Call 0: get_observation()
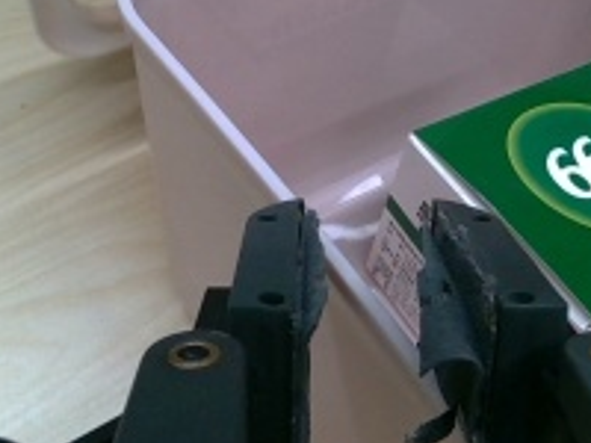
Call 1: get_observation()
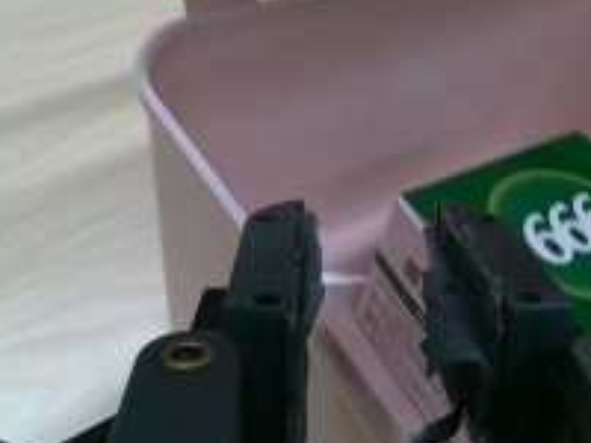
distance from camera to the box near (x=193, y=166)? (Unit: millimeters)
135
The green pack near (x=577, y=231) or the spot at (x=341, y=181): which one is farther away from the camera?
spot at (x=341, y=181)
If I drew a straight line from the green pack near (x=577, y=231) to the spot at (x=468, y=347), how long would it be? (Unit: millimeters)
141
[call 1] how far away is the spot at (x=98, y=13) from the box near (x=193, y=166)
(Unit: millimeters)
289
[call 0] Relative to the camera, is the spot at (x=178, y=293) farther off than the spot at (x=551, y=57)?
No
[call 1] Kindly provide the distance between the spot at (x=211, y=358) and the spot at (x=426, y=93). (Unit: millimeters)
208
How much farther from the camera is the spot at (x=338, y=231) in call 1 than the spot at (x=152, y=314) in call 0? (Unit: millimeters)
52
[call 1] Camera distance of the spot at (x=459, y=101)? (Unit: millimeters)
271
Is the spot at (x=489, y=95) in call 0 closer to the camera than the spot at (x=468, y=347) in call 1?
No
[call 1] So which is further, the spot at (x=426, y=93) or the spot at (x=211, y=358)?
spot at (x=426, y=93)
